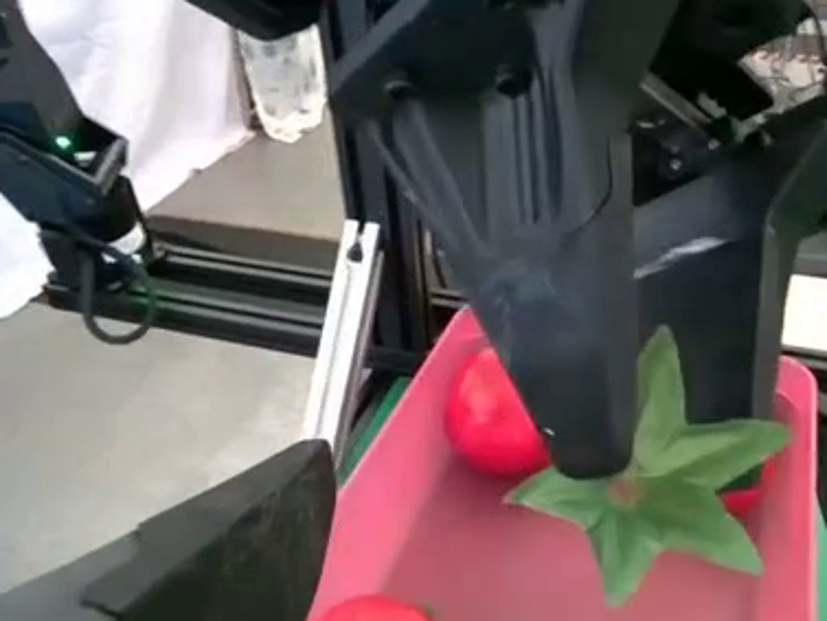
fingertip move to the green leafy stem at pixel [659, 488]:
Right 1.6 centimetres, then down 0.5 centimetres, then forward 0.4 centimetres
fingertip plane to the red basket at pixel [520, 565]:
19.7 centimetres
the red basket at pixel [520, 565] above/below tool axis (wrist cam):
Down 16.5 centimetres
